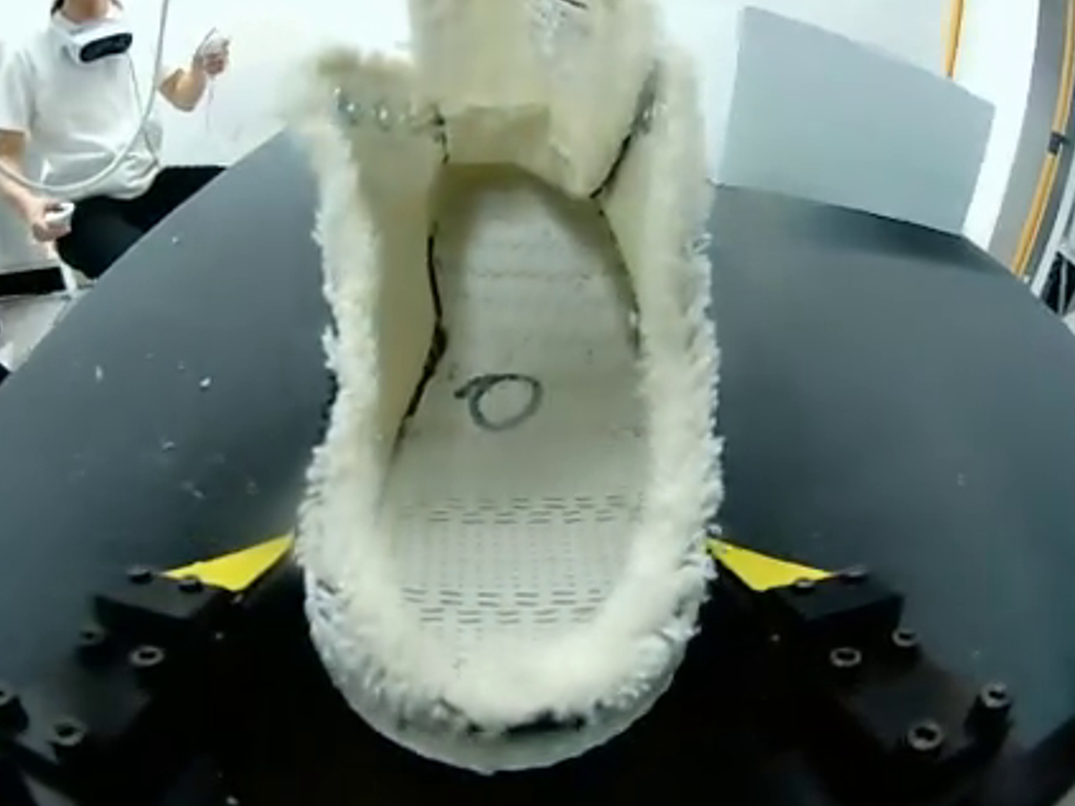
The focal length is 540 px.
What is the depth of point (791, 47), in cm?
29.0
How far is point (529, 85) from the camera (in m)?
0.16
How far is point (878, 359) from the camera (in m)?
0.19
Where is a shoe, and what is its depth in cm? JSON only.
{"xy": [507, 512], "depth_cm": 11.5}
